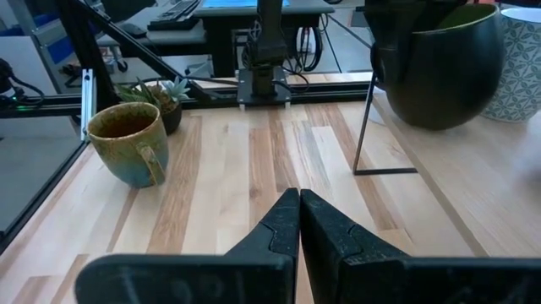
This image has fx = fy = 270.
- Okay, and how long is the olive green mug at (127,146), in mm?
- 143 mm.
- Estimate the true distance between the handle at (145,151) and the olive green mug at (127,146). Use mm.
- Close to 29 mm.
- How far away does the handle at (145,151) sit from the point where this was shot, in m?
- The handle at (145,151) sits about 0.386 m away.
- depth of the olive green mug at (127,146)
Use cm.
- It's roughly 38.8 cm from the lens.
